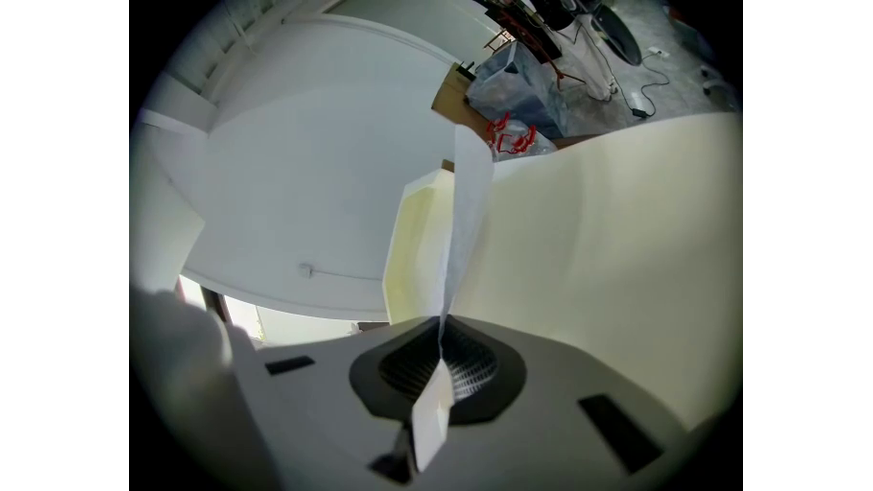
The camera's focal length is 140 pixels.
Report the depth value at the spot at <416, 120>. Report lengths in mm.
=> 872 mm
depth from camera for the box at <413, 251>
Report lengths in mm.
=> 385 mm
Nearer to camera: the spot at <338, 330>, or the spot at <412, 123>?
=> the spot at <412, 123>
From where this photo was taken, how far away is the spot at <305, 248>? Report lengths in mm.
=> 759 mm
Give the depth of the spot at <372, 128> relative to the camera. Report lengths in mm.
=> 764 mm
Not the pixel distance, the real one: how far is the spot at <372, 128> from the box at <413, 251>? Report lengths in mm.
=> 957 mm
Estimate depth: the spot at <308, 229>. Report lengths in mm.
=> 749 mm
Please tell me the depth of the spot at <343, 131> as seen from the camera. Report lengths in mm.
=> 690 mm
